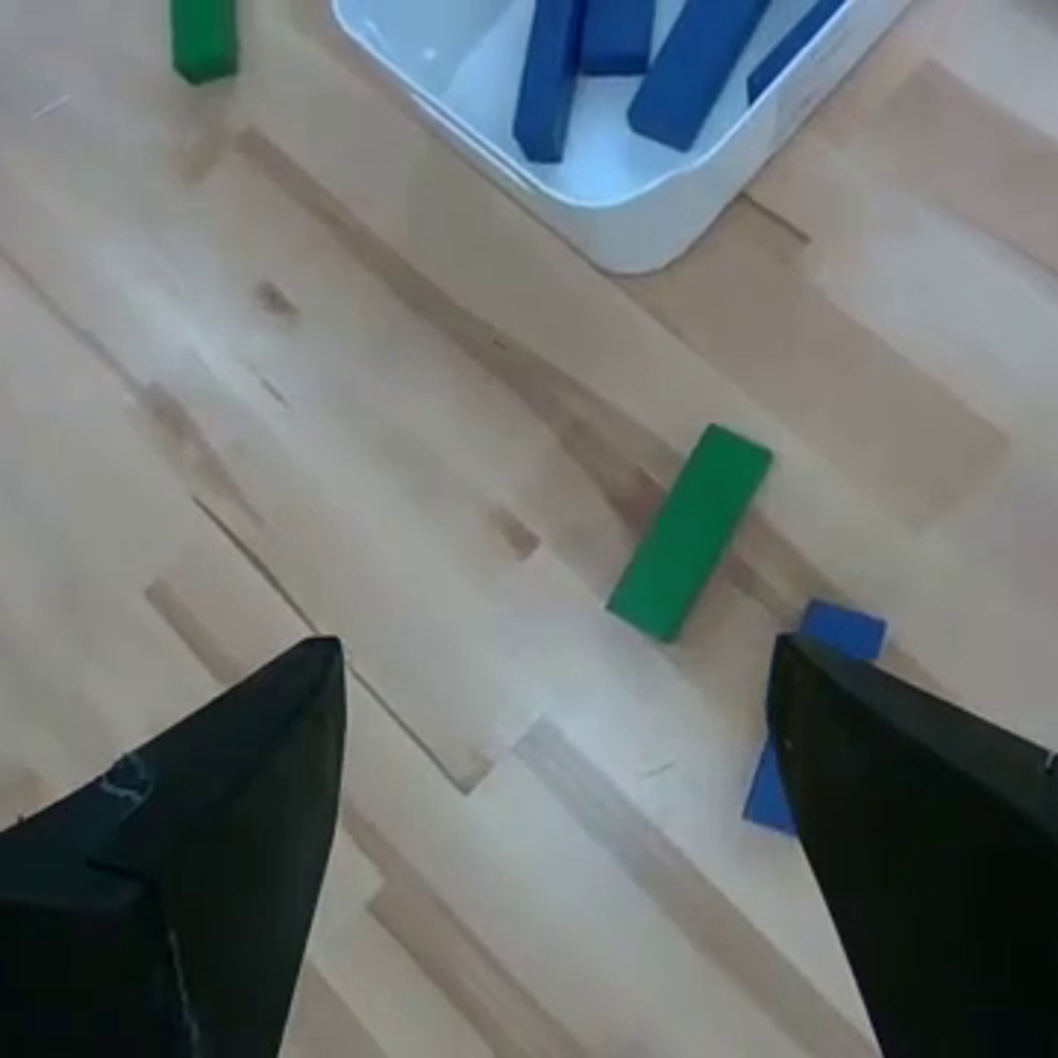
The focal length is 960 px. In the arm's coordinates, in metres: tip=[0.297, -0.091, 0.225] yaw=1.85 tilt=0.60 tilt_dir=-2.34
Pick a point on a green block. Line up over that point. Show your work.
Green block: at (692, 530)
Going straight down, the gripper lands at: (741, 676)
Offset right in the image ≈ -0.013 m
Offset up in the image ≈ 0.049 m
Image right, in the arm's axes = (cos(yaw), sin(yaw)) = (cos(1.85), sin(1.85)) = (-0.276, 0.961)
Image up, in the arm's axes = (-sin(yaw), cos(yaw)) = (-0.961, -0.276)
Move = offset right · image right + offset up · image up = -0.013 · (-0.276, 0.961) + 0.049 · (-0.961, -0.276) = (-0.044, -0.026) m
New position = tip + move = (0.297, -0.091) + (-0.044, -0.026) = (0.253, -0.117) m
Distance to move = √((-0.044)² + (-0.026)²) = 0.051 m
Lined up before the move (within 0.02 m)? 0.051 ≥ 0.02, so no
